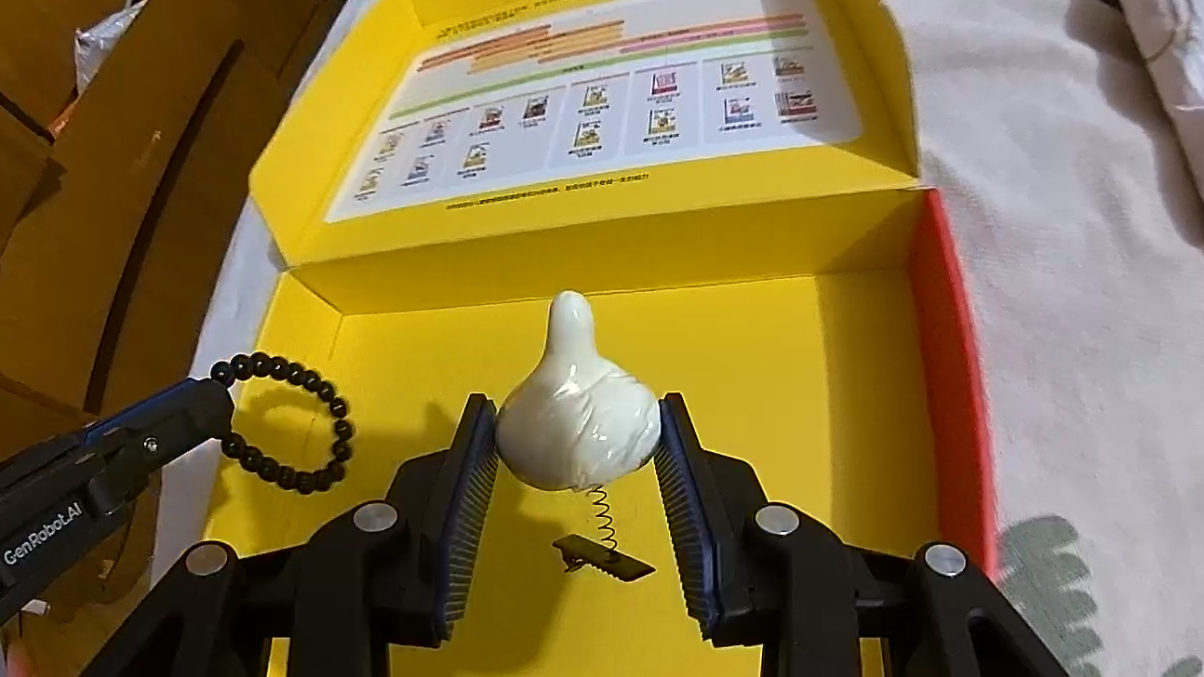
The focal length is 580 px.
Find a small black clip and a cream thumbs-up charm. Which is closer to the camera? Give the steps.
Small black clip: pixel (581, 550), depth: about 21.4 cm
Cream thumbs-up charm: pixel (581, 424), depth: about 10.3 cm
Compare the depths: 10.3 < 21.4
Answer: cream thumbs-up charm
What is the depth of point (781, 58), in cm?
26.1
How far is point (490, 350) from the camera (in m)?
0.286
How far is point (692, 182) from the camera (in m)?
0.229
